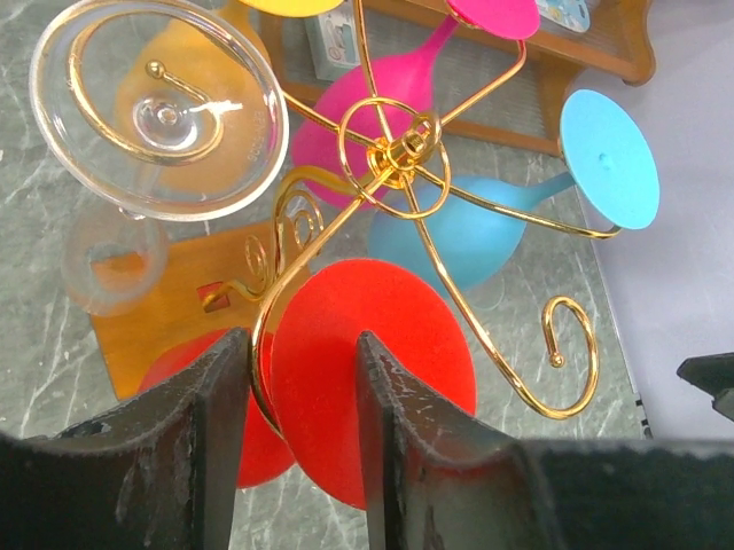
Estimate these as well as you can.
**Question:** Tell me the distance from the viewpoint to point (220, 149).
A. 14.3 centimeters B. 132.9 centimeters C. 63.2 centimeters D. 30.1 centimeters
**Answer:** A.

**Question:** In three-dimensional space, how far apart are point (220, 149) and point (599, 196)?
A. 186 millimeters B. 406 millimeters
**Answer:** A.

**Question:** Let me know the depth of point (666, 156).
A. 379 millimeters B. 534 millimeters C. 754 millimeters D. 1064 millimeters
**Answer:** C.

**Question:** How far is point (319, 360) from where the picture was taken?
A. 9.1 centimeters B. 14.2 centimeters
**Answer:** B.

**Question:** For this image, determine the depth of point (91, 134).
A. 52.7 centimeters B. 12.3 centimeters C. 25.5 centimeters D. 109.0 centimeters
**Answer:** B.

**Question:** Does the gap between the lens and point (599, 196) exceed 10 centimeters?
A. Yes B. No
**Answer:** A.

